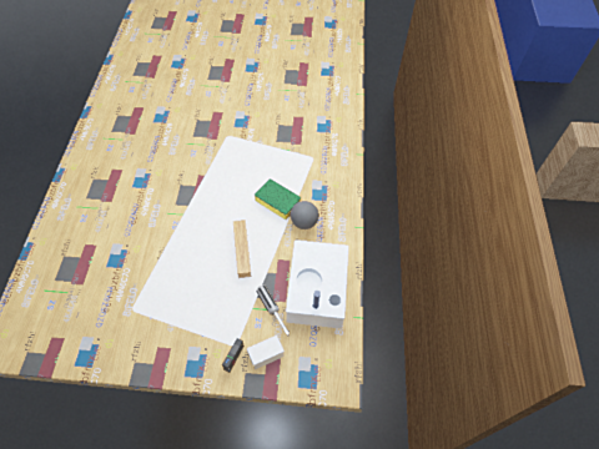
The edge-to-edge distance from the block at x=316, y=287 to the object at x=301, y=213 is 5 centimetres.
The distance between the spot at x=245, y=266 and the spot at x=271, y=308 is 11 centimetres.
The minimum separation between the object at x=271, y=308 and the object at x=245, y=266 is 4 centimetres.
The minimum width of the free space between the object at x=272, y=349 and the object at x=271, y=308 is 2 centimetres.
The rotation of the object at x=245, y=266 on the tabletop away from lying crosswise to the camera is 82 deg.
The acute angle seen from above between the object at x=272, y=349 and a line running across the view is 26 deg.
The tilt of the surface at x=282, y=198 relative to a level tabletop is 0 deg.
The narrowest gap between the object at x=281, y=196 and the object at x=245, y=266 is 6 centimetres.
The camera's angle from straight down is 33 deg.
